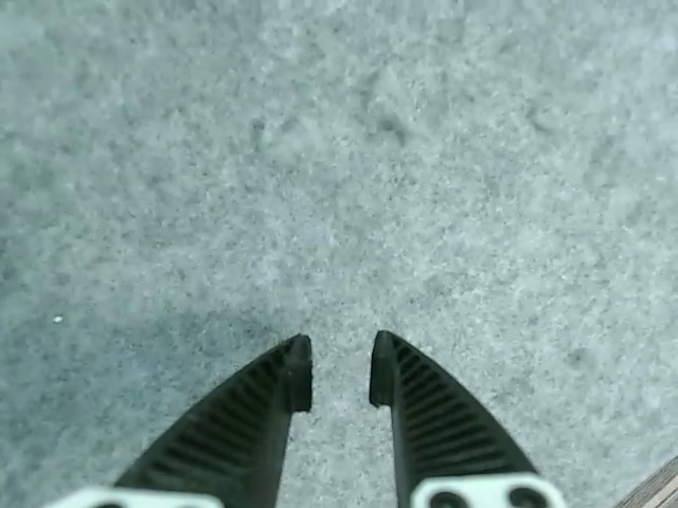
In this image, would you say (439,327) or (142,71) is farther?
(439,327)

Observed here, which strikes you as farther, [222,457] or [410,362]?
[410,362]

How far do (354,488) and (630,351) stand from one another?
11.2 cm

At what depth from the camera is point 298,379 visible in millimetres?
113

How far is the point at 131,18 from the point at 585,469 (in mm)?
217

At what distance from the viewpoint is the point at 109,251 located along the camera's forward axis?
0.14 metres

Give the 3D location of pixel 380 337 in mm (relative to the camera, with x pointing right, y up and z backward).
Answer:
(8, -22, -125)

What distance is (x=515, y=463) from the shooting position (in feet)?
0.27

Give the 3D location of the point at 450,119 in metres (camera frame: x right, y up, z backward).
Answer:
(0.033, 0.045, -0.158)

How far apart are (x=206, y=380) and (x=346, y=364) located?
46 millimetres

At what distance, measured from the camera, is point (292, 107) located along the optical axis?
0.15 metres

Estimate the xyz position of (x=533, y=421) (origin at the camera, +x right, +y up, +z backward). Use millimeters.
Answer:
(67, -61, -175)

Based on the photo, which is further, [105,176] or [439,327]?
[439,327]

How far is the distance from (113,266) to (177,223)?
0.075ft

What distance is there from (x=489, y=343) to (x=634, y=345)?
0.06 metres

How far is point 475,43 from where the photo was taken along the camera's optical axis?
0.16 metres

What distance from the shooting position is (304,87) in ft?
0.49

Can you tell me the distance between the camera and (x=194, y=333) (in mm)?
152

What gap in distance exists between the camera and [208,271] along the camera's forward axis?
151mm

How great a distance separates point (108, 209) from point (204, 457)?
0.298 ft

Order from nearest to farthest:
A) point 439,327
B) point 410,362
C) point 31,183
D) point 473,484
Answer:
1. point 473,484
2. point 410,362
3. point 31,183
4. point 439,327

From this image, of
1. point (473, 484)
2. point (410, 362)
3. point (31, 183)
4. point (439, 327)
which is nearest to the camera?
point (473, 484)

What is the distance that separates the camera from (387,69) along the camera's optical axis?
153 millimetres
